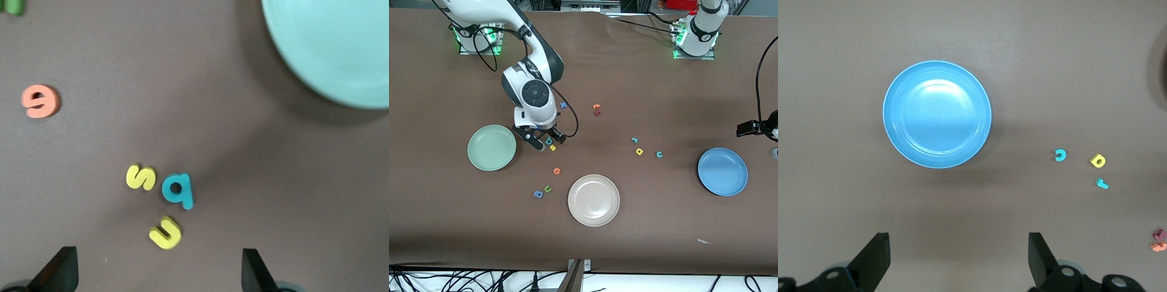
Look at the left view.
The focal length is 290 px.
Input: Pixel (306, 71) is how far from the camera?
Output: 22.9 centimetres.
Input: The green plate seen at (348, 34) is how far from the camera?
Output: 24.4 centimetres.
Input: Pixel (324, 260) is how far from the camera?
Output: 27.9 centimetres.
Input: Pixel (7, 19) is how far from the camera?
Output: 21.5 centimetres.
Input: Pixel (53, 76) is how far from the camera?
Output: 22.5 centimetres.
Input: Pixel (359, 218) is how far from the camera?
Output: 27.7 centimetres.
